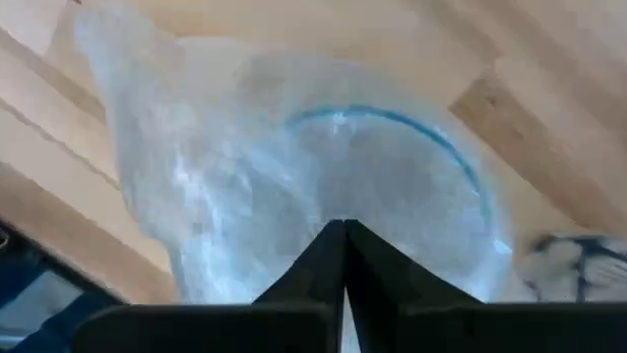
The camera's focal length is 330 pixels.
[request] Tell me the distance from the viewpoint to the point at (x=459, y=82).
[reply] 18.4 cm
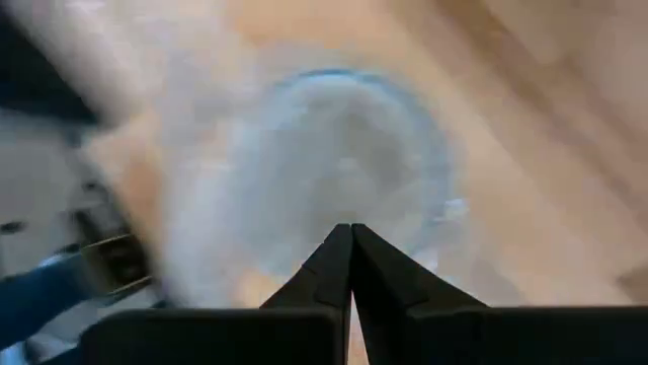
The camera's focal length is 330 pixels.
[request] Tell me the distance from the viewpoint to the point at (x=393, y=282).
[reply] 6.7 cm
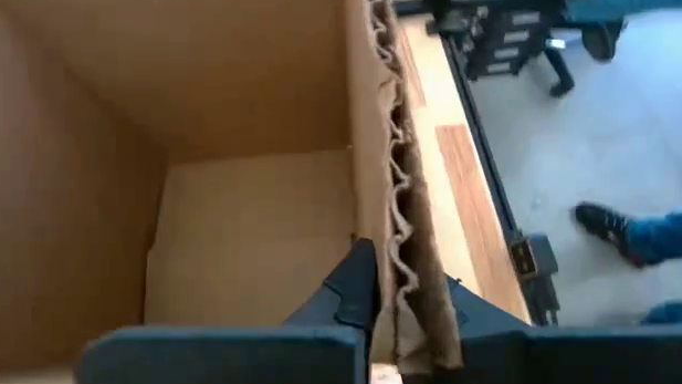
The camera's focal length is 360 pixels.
[request] Tell me the distance from the viewpoint to the point at (x=42, y=136).
[reply] 21.5 cm
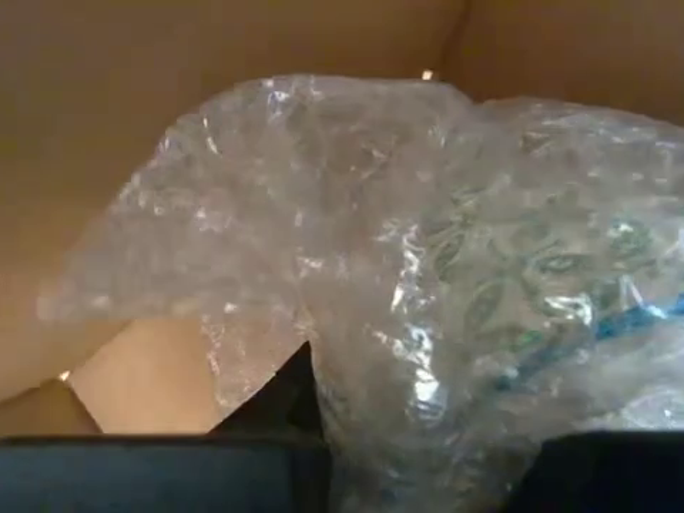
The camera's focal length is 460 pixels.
[request] Tell me the distance from the viewpoint to the point at (x=593, y=465).
[reply] 4.0 cm
